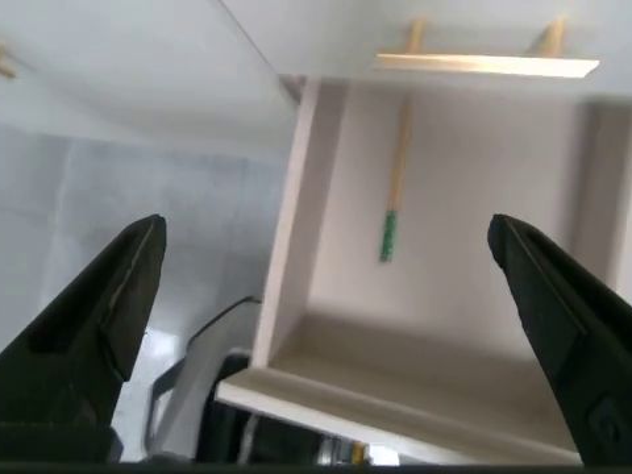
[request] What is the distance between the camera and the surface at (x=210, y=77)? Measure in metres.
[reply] 0.405 m, roughly.
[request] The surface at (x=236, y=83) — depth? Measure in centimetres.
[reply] 41.3 cm, roughly.
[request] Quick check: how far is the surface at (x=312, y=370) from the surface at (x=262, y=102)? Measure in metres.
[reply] It's about 0.321 m.
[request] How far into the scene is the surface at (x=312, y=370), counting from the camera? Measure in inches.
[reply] Roughly 21.0 in.
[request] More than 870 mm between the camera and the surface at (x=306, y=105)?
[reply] nope
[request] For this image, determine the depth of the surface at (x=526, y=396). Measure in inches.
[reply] About 21.3 in.
